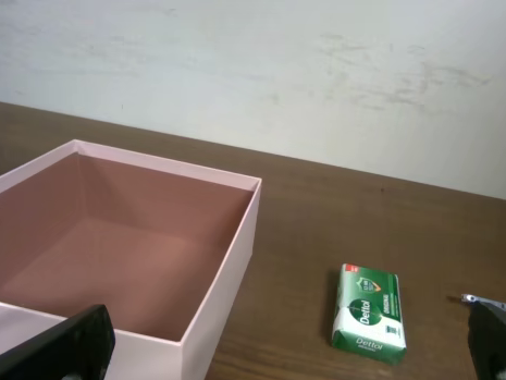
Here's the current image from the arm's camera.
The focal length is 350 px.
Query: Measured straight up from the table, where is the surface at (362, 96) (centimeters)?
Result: 12.6 cm
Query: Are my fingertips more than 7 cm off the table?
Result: yes
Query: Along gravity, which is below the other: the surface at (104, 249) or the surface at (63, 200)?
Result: the surface at (104, 249)
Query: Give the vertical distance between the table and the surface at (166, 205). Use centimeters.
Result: 4.1 cm
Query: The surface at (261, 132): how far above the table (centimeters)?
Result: 3.5 cm
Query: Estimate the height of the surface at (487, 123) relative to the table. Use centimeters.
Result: 12.2 cm
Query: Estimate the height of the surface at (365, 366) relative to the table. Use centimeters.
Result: 0.0 cm
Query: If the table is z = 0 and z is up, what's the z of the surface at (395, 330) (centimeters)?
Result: 2.6 cm
